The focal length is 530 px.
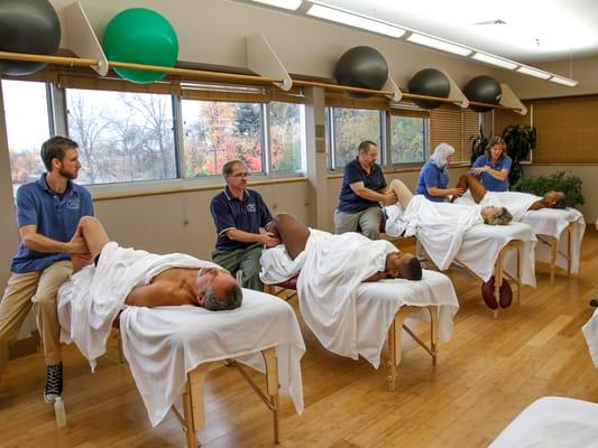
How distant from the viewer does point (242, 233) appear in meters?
3.47

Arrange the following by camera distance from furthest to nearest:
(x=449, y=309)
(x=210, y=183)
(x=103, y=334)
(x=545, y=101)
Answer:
(x=545, y=101) > (x=210, y=183) > (x=449, y=309) > (x=103, y=334)

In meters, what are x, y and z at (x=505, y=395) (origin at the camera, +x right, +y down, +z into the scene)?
(1.08, 0.90, 2.75)

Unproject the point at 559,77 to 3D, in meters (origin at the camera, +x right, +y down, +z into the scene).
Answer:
(3.35, -1.88, 6.77)

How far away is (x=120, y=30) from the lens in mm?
3388

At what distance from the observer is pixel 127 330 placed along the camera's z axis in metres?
2.19

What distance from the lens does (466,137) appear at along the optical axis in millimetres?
8218

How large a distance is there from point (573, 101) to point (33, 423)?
809 cm

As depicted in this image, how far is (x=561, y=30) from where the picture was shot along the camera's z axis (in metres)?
5.92

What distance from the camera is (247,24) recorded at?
4.62 meters

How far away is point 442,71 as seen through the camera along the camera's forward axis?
6974 millimetres

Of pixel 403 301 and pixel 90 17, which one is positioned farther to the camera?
pixel 90 17

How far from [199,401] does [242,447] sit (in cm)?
43

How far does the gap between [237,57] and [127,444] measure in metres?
3.26

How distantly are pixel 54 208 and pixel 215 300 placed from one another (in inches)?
50.7

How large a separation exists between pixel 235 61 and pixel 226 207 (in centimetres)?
165

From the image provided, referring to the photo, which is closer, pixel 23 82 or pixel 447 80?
pixel 23 82

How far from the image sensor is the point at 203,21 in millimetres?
4280

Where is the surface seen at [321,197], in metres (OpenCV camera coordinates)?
(0.24, -0.28, 5.60)

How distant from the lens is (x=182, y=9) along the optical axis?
4140 mm

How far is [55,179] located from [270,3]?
1.62 m

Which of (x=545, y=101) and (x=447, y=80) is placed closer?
(x=447, y=80)

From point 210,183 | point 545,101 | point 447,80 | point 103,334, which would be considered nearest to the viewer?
point 103,334
